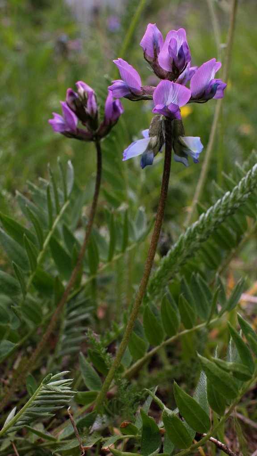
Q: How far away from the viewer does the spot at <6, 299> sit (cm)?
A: around 24.8 centimetres
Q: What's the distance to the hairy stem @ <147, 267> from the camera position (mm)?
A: around 208 millimetres
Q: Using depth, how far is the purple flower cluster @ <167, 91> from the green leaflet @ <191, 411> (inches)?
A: around 3.6 inches
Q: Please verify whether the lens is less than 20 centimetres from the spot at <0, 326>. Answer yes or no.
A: no
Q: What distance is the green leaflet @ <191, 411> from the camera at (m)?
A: around 0.201 metres
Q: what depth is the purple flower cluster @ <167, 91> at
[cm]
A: around 19.7 centimetres
